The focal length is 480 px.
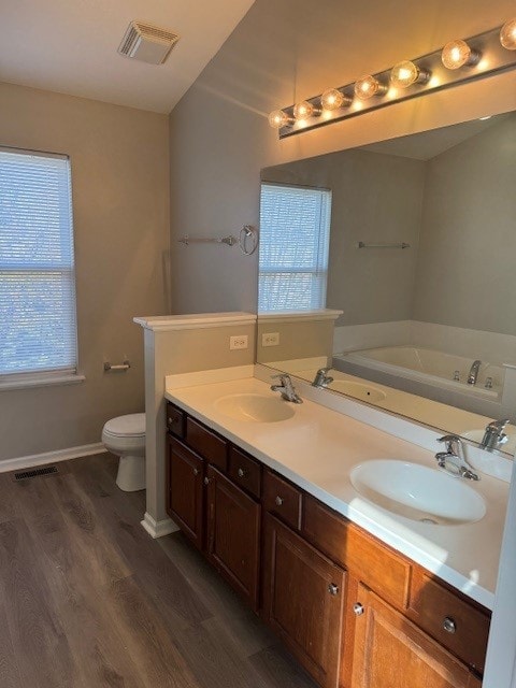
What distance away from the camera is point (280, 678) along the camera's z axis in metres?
1.77

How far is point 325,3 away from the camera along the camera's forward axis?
2150 millimetres

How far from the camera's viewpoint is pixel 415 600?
1219 mm

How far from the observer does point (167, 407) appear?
2506mm

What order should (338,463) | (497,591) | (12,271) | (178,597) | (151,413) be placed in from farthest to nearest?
1. (12,271)
2. (151,413)
3. (178,597)
4. (338,463)
5. (497,591)

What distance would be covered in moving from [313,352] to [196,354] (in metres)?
0.63

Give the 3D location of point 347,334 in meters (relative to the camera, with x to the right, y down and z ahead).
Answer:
(0.41, -0.04, 2.19)

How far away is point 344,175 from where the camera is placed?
212 cm

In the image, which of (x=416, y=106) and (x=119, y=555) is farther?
(x=119, y=555)

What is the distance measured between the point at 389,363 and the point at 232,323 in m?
0.99

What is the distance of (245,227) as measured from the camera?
9.19ft

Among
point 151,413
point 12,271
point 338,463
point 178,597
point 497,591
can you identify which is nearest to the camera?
point 497,591

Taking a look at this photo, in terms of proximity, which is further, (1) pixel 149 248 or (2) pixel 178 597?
(1) pixel 149 248

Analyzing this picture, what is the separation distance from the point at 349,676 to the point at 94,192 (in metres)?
3.18

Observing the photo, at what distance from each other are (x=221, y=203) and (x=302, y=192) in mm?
793

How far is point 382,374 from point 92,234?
2.39 m

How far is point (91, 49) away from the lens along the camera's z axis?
2.78 m

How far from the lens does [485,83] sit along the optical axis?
1.54m

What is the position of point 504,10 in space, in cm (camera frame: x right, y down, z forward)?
(76, -103, 148)

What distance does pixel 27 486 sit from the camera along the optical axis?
314cm

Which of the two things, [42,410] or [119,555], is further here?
[42,410]

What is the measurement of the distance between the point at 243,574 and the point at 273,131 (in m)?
2.14

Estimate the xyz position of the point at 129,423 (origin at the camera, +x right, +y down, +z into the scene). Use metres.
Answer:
(-0.84, 0.51, 3.12)
